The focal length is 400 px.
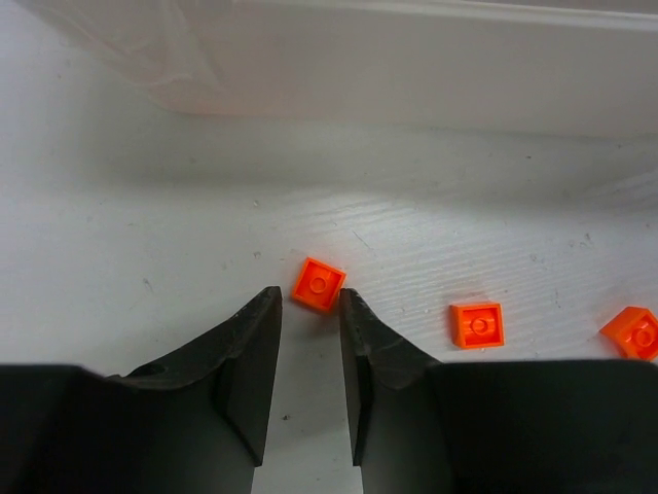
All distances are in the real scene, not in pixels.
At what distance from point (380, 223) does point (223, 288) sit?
2.56 inches

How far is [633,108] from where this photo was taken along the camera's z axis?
0.126 m

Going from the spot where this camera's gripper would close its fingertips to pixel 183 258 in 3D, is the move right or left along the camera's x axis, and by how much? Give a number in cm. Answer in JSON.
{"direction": "left", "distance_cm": 5.1}

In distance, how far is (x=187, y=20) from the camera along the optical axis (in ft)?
0.280

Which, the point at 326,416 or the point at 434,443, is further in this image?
the point at 326,416

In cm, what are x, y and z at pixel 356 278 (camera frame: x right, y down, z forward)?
(1.0, 1.0, 15.4)

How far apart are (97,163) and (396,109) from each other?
0.115 metres

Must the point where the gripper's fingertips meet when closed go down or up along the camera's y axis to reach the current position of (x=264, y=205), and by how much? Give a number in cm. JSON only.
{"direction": "up", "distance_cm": 3.4}

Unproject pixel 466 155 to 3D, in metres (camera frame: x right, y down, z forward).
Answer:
(0.053, -0.038, 0.157)

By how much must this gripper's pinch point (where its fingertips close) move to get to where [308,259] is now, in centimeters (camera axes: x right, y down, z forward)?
(-0.3, -1.4, 0.2)

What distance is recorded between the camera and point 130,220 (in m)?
0.153

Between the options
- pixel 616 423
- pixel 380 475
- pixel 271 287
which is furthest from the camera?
pixel 271 287

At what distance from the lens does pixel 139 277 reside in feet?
0.500

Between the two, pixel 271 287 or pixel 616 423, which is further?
pixel 271 287

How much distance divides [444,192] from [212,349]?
0.108 metres

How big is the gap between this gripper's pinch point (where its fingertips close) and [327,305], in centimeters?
0.6

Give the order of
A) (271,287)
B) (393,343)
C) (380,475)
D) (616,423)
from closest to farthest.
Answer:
(616,423), (380,475), (393,343), (271,287)

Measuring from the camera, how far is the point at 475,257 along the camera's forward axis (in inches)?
6.14

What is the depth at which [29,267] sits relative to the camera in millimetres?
152

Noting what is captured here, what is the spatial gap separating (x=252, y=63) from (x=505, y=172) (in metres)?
0.105

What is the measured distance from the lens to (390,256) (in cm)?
15.5

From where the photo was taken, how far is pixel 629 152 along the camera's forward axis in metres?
0.159

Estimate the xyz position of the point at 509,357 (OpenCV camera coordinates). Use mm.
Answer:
(69, 40, 155)

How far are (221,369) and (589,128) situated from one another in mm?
153

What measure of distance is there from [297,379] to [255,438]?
0.177ft

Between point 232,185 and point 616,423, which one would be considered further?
point 232,185

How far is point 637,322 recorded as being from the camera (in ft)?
0.491
